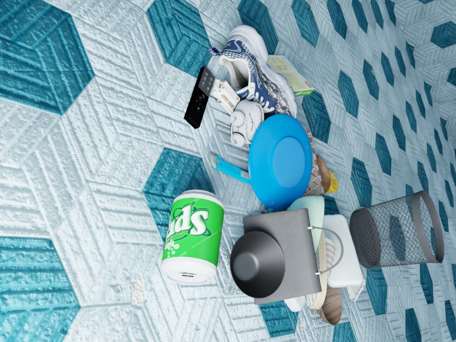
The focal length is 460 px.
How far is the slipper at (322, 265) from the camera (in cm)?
109.3
